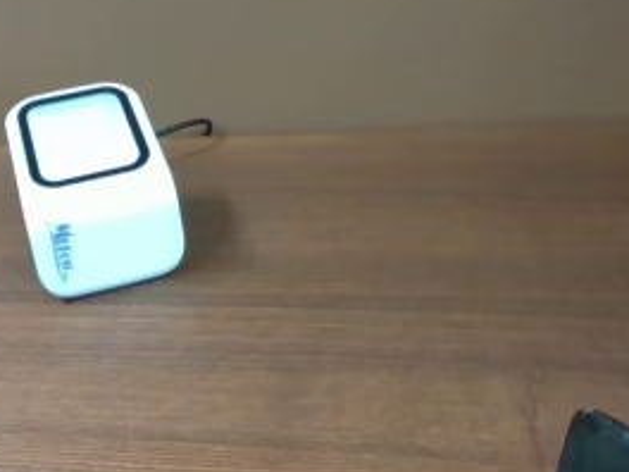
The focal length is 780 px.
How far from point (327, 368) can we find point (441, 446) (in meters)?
0.068

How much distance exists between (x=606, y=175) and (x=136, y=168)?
0.312 m

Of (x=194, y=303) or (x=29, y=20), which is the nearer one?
(x=194, y=303)

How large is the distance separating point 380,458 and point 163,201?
0.187 meters

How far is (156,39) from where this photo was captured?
590mm

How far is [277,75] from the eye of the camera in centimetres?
60.7

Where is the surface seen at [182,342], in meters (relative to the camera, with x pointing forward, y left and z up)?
(0.409, 0.071, -0.056)

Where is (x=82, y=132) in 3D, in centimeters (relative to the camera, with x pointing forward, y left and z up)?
(46.0, 14.4, 6.4)

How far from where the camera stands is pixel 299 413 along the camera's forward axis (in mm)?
365

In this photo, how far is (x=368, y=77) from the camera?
0.609 m

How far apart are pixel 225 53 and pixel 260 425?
0.334 metres

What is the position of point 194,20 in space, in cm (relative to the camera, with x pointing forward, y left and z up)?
(58.1, 9.3, 16.7)

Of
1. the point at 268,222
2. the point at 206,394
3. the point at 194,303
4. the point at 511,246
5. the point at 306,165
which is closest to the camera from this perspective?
the point at 206,394

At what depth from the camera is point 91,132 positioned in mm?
460

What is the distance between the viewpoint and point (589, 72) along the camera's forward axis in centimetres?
60.8

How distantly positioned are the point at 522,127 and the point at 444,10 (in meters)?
0.109

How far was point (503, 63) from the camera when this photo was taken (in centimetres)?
60.3

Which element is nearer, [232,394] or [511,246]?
[232,394]

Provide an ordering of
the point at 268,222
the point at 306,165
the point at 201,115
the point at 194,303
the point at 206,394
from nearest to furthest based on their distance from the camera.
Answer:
the point at 206,394, the point at 194,303, the point at 268,222, the point at 306,165, the point at 201,115

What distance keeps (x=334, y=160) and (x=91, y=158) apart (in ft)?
0.657

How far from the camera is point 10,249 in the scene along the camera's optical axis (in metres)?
0.492

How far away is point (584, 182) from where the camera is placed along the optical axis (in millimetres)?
538

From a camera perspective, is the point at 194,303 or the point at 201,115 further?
the point at 201,115
